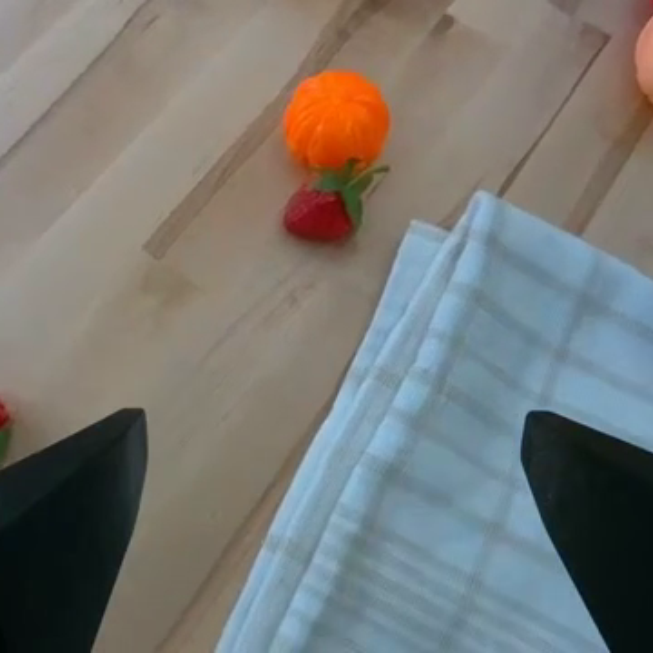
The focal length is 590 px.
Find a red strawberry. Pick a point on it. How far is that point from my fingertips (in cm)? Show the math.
Where the fingertips would meet: pixel (338, 435), depth ≈ 11.0 cm
Red strawberry: pixel (325, 205), depth ≈ 27.5 cm
Forward = object depth - fingertip depth = 27.5 - 11.0 = 16.5 cm
Right of the fingertips ≈ 0.9 cm
Down from the fingertips ≈ -7.8 cm
Distance = √(forward² + right² + down²) = √(16.5² + 0.9² + (-7.8)²) = 18.3 cm
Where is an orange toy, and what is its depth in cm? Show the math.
Pixel: (338, 118)
Edge pixels: (285, 120), (389, 120)
Apparent size = 389 - 285 = 104 px
Physical size ≈ 5.0 cm
Distance = focal length × physical size / apparent size = 590 × 5.0 / 104 = 28.4 cm
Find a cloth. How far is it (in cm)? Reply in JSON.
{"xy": [410, 565], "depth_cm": 22.5}
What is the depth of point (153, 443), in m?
0.263
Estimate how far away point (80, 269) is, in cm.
28.8
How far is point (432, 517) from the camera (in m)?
0.230
